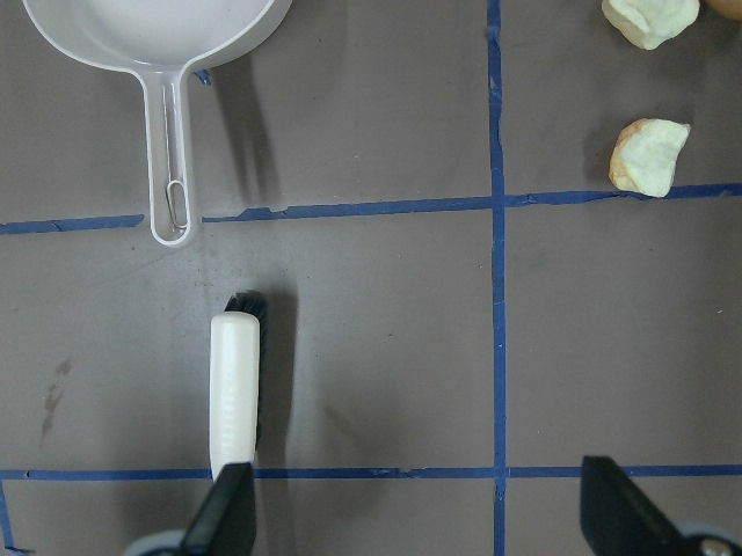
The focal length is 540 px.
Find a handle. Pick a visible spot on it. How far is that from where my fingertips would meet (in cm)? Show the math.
Where the fingertips would meet: pixel (413, 471), depth ≈ 16.0 cm
Handle: pixel (174, 220), depth ≈ 38.5 cm
Forward = object depth - fingertip depth = 38.5 - 16.0 = 22.5 cm
Right of the fingertips ≈ -15.4 cm
Down from the fingertips ≈ -9.9 cm
Straight-line distance = √(forward² + right² + down²) = √(22.5² + (-15.4)² + (-9.9)²) = 29.0 cm
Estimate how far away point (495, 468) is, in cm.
47.8
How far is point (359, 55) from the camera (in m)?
0.43
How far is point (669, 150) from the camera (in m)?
0.39
